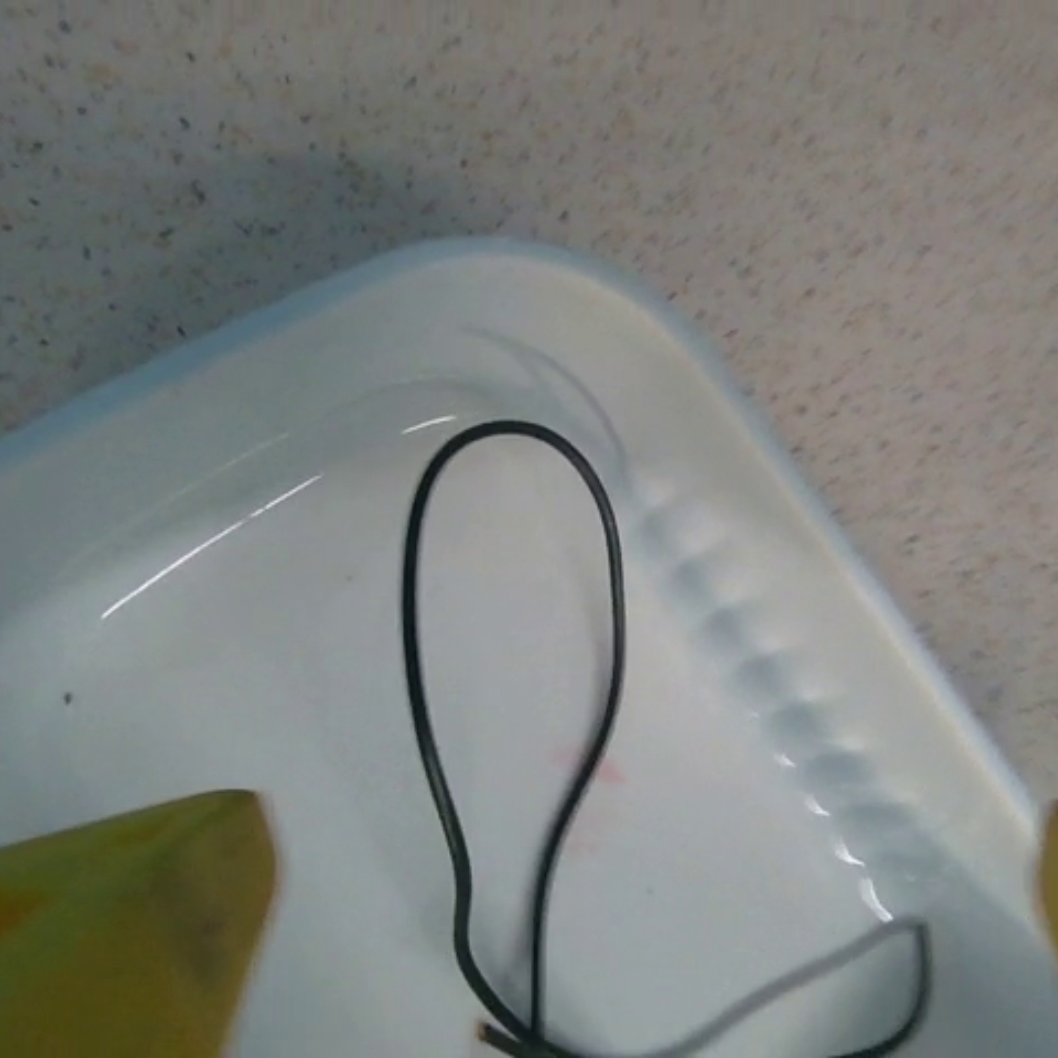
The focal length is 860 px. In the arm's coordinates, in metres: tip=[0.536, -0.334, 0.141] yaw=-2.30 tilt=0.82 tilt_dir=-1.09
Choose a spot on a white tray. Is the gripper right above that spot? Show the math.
White tray: pixel (168, 563)
Going straight down, the gripper lands at: (475, 805)
Offset right in the picture: about -0.070 m
Offset up in the picture: about 0.050 m
Picture right, in the arm's axes = (cos(yaw), sin(yaw)) = (cos(-2.30), sin(-2.30)) = (-0.666, -0.746)
Picture up, in the arm's axes = (-sin(yaw), cos(yaw)) = (0.746, -0.666)
Move = offset right * picture right + offset up * picture up = -0.070 * (-0.666, -0.746) + 0.050 * (0.746, -0.666) = (0.084, 0.019) m
New position = tip + move = (0.536, -0.334) + (0.084, 0.019) = (0.620, -0.315) m
Distance to move = sqrt(0.084^2 + 0.019^2) = 0.086 m
Lined up (within 0.02 m)? 0.086 >= 0.02, so no
